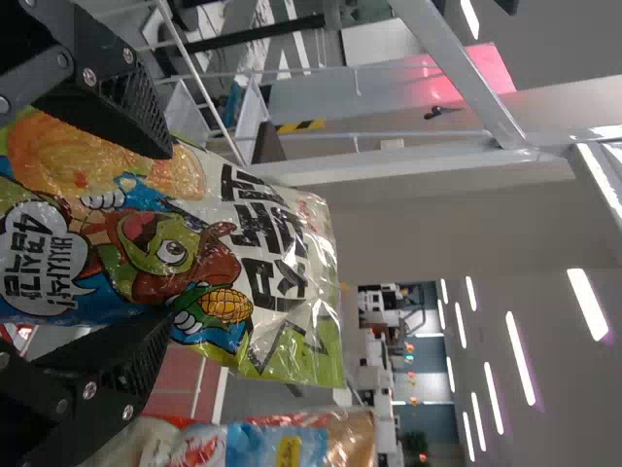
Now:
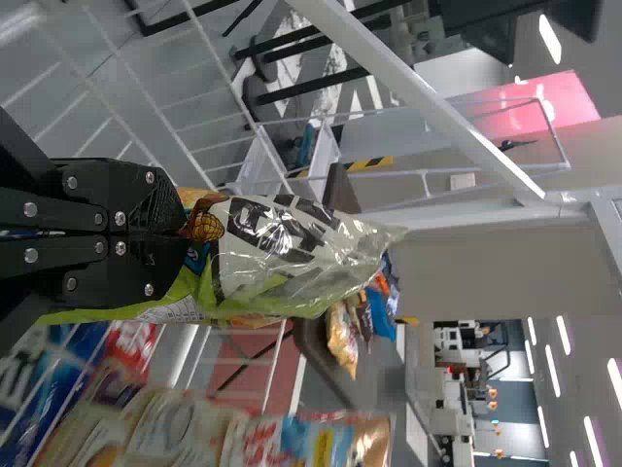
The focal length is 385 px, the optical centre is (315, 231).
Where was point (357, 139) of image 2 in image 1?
[287, 100]
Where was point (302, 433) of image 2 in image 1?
[257, 447]
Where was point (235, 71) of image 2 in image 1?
[149, 13]
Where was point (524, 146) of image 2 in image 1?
[449, 114]
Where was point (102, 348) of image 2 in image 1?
out of view
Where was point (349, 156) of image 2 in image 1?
[279, 117]
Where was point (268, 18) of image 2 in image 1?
out of view
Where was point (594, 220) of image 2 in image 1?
[579, 164]
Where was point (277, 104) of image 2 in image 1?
[198, 56]
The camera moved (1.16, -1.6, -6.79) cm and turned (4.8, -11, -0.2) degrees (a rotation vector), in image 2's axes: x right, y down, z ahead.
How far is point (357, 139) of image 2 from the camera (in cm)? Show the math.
Match in image 1: (287, 100)
Lens distortion: small
Without the rotation = (287, 100) rotated by (-4.8, 11, 0.2) degrees = (361, 135)
Parallax in x = 361 − 357 = 4 px, too small to triangulate
Depth ≈ 251.4 cm
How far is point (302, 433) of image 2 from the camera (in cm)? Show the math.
Match in image 1: (257, 447)
Lens distortion: small
Without the rotation = (257, 447) rotated by (-4.8, 11, 0.2) degrees = (329, 489)
Parallax in y = 489 − 433 = 56 px
Pixels from centre = 489 − 231 = 258 px
Depth = (focal length × move down − pixels from centre × move ahead) / parallax = (385 × (-1.6) − 258 × (-6.79)) / 56 = (-616 − (-1751.82)) / 56 = 1135.82 / 56 = 20.3 cm
